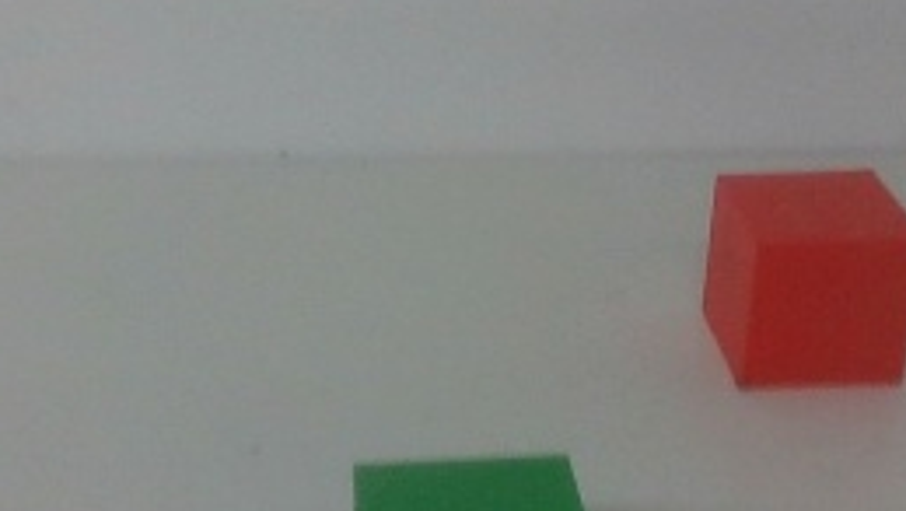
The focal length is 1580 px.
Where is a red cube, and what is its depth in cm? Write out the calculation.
Position in the image: (813, 236)
Edges: (811, 174), (818, 384)
Size in pixels = sqrt((818 - 811)**2 + (384 - 174)**2) = 210 px
Physical size ~ 6.7 cm
Depth = focal length * physical size / size in pixels = 1580 * 6.7 / 210 = 50.4 cm
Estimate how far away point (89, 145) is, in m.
0.66
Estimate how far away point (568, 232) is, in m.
0.60
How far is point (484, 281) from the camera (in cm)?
56.6
